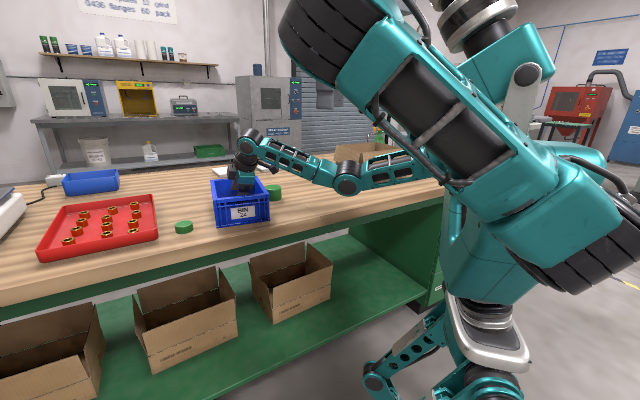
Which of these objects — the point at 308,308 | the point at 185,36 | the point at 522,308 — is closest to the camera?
the point at 308,308

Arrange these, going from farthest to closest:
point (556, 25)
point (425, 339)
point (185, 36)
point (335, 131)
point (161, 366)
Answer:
point (556, 25)
point (335, 131)
point (185, 36)
point (161, 366)
point (425, 339)

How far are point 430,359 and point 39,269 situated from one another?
154.4 centimetres

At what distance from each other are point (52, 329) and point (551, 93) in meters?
8.624

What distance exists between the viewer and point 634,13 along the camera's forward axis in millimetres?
5575

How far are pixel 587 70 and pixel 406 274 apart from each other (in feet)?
26.099

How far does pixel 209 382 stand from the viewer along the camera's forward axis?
40.31 inches

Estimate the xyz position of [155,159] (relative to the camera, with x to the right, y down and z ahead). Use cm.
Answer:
(-233.7, -57.5, 395.9)

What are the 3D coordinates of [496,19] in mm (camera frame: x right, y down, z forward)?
(260, -266, 410)

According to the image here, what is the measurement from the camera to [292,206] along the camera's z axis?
0.984 meters

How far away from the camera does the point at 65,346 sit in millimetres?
1086

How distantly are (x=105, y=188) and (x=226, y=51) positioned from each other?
4112 mm

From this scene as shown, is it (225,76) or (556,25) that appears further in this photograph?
(556,25)

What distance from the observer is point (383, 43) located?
0.211 meters

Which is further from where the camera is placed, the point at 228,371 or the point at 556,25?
the point at 556,25

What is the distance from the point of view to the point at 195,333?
1.087m

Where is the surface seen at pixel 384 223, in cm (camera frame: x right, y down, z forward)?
(40.5, 14.8, 175.2)

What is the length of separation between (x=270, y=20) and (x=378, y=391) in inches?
205.97

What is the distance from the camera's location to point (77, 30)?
3.476 metres

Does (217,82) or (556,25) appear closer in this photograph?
(217,82)

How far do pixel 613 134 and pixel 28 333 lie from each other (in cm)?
926.6

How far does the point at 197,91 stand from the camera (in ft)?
14.337

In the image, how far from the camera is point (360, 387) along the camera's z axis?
125.0cm
